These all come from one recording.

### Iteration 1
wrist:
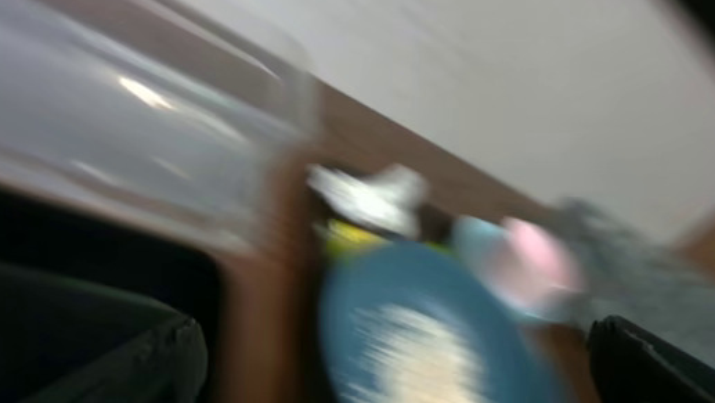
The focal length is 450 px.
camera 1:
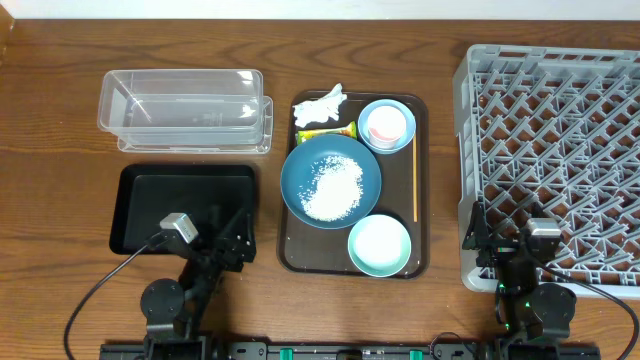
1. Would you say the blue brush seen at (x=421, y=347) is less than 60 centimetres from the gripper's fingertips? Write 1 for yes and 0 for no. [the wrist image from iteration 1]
1

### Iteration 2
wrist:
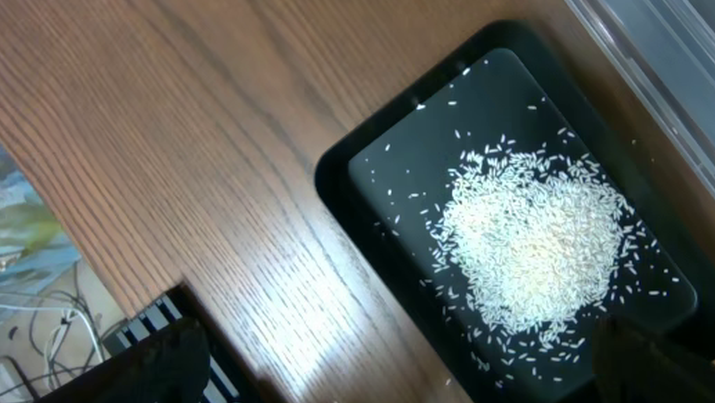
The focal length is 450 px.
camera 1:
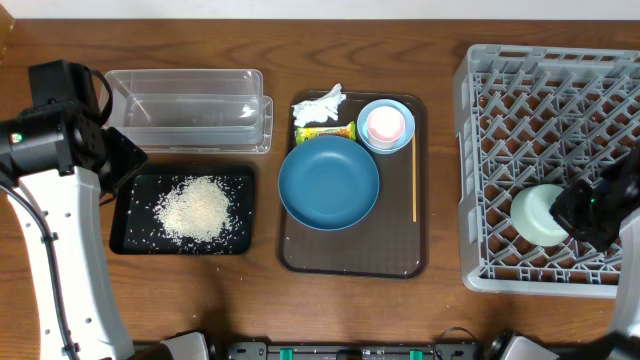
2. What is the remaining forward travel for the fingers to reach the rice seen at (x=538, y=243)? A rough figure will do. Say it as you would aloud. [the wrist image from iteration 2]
Twenty-two centimetres.
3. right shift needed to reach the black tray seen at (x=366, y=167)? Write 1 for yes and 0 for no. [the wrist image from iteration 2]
0
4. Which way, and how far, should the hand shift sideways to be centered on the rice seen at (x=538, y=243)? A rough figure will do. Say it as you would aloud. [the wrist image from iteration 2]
Eleven centimetres to the right.
